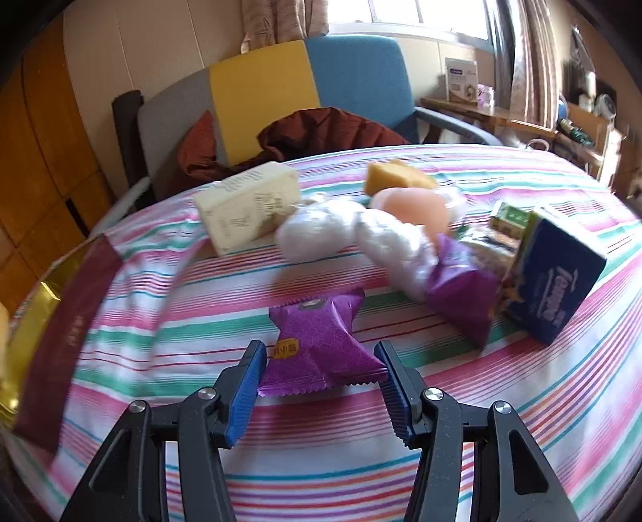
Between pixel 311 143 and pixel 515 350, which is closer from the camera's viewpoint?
pixel 515 350

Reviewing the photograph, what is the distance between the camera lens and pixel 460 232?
0.547 feet

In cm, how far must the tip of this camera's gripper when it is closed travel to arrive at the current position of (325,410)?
3.4

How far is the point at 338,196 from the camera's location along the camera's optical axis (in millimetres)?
262

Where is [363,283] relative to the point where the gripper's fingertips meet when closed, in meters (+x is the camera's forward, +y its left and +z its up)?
(0.037, -0.029, 0.035)

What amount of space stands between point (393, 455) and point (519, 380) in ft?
0.265

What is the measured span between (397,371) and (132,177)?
1263 mm

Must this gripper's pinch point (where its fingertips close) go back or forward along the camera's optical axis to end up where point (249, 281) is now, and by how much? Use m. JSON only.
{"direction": "forward", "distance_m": 0.054}

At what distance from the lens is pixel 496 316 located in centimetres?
12.6

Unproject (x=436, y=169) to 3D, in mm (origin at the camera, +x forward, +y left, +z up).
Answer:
(290, -162, 154)

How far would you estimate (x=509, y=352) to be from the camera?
0.108 metres

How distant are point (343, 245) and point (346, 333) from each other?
0.298 feet

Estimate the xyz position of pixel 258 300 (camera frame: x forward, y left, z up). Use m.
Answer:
(0.168, 0.042, -0.014)

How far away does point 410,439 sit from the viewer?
0.203ft

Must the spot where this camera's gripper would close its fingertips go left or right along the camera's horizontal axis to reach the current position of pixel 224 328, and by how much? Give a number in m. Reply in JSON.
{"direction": "left", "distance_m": 0.064}

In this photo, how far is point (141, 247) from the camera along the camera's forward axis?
26.2 centimetres

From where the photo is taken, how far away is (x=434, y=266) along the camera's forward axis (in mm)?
127

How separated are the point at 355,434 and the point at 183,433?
76 millimetres

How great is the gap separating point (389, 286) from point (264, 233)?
129 mm

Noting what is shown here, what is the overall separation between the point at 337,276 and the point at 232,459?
13.5 centimetres

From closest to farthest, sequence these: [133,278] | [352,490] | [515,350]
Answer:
[352,490]
[515,350]
[133,278]

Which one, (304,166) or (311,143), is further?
(311,143)

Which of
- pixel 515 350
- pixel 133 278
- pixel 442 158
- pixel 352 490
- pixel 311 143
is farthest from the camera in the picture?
pixel 311 143

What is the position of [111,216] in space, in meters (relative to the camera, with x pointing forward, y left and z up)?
(0.577, 0.686, 0.211)

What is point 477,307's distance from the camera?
109 millimetres

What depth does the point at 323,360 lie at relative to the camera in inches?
3.80
